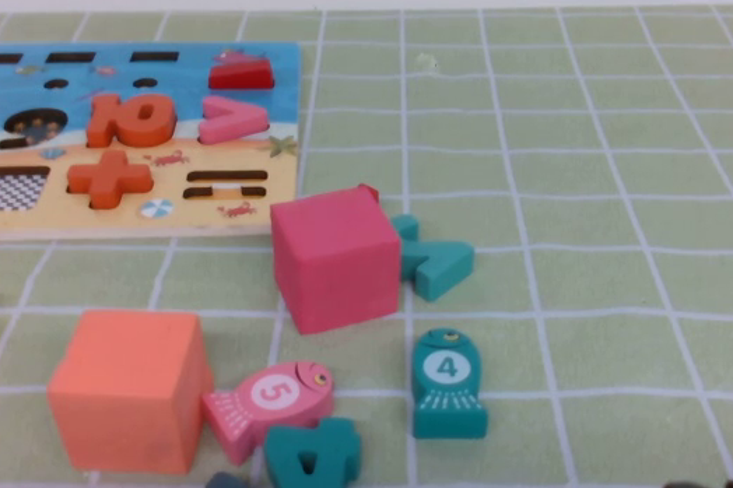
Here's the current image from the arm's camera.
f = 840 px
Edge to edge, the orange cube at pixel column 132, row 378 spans 0.044 metres.
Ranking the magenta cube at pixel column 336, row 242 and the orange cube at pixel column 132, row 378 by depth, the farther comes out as the magenta cube.
